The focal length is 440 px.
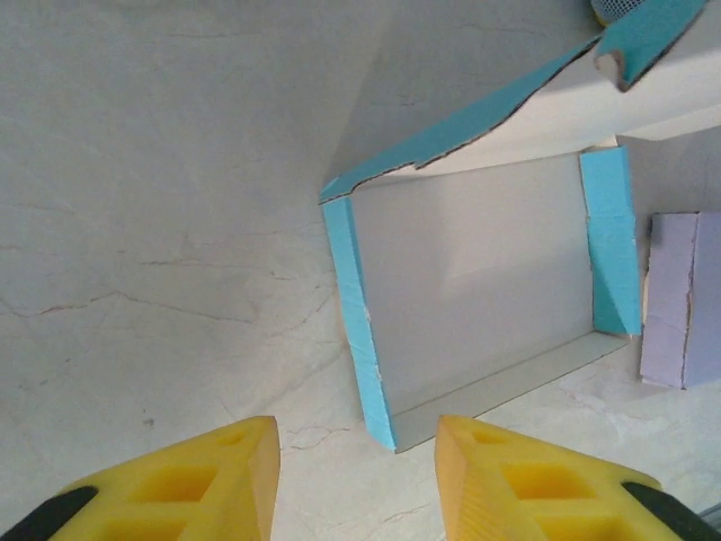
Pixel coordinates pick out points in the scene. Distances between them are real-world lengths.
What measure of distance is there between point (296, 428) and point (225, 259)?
95mm

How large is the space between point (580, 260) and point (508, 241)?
7.1 cm

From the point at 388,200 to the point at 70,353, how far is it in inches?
6.49

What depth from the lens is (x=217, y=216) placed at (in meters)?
0.202

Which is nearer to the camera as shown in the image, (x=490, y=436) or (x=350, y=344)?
(x=490, y=436)

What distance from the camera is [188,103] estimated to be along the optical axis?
0.631 feet

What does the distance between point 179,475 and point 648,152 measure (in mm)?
386

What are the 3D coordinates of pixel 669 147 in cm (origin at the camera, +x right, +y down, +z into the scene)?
(25.0, -9.9, 34.6)

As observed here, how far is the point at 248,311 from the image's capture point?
0.213 m

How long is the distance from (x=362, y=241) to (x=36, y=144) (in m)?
0.147

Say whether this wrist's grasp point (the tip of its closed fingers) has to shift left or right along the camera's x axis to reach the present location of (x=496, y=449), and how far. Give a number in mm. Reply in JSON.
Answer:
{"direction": "right", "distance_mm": 23}

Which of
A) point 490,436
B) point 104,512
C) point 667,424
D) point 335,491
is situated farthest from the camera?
point 667,424

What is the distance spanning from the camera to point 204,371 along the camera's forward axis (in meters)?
0.206

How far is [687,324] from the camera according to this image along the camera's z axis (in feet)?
1.051

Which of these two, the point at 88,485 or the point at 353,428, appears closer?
the point at 88,485

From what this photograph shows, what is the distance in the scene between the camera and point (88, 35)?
6.86 inches

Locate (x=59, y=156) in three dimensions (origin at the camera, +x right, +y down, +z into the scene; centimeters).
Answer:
(-11.7, -4.6, 17.4)

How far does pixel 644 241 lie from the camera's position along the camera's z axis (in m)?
0.342

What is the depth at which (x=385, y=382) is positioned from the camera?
25.0cm

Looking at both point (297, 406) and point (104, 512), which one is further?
point (297, 406)

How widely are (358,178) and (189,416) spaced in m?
0.136

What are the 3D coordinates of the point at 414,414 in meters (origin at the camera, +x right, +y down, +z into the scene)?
(0.035, 0.083, 0.257)

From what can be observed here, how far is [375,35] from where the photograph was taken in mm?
228

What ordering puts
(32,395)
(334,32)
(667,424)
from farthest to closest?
(667,424), (334,32), (32,395)

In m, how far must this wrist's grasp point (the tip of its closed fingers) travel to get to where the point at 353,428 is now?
0.159

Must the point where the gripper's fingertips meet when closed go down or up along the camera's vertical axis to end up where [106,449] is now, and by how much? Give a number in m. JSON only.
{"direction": "down", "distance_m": 0.042}

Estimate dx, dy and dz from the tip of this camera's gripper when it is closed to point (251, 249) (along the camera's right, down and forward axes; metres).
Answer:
(-0.049, -0.046, 0.118)
